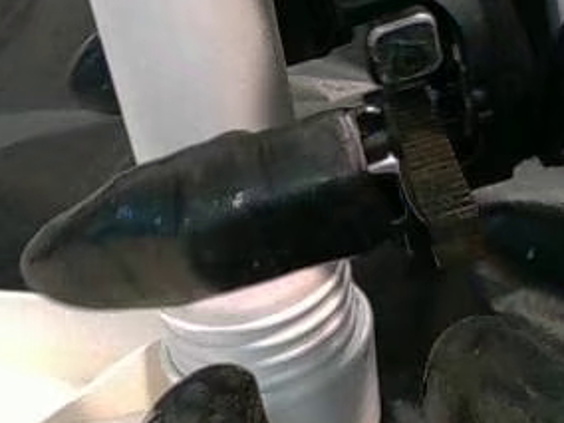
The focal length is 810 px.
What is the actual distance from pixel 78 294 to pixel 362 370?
0.232 feet

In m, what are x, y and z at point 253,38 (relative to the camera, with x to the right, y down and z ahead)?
(-0.005, -0.032, 0.154)

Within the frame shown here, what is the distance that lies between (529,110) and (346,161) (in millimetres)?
35

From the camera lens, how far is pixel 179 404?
8.3cm

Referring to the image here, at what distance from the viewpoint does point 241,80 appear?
155mm

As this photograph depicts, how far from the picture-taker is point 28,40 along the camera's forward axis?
0.491 m

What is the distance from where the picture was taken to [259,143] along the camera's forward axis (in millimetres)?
141

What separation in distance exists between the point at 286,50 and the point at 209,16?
0.029 meters

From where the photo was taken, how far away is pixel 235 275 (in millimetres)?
137

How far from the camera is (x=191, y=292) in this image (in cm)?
14.2

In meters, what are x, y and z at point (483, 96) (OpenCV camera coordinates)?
(0.035, -0.019, 0.140)

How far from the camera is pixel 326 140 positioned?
0.452 feet

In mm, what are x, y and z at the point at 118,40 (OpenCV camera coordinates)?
(-31, -32, 156)

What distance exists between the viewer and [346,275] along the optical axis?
17.8 cm

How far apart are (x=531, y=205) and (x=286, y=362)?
0.127m

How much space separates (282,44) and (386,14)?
0.038 m

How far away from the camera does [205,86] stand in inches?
6.02

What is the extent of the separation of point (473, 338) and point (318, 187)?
0.159 ft
